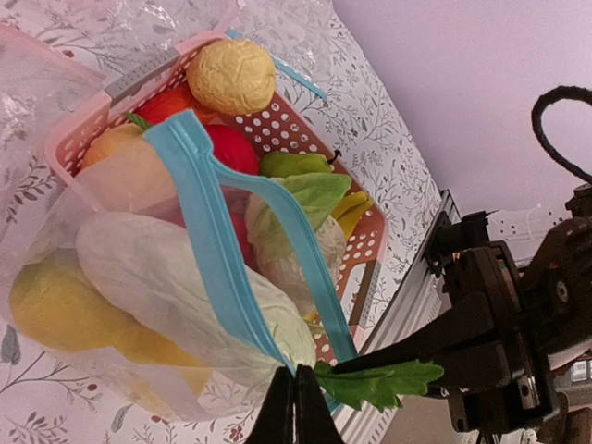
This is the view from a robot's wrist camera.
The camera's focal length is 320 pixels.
the point at column 416, row 278 camera depth (inches): 21.5
estimated depth of the point at column 53, row 308 (inches): 5.1
the point at column 439, row 234 to the point at column 407, row 206 dist (inches): 4.7
viewer distance to the point at column 439, row 234 (inches): 25.3
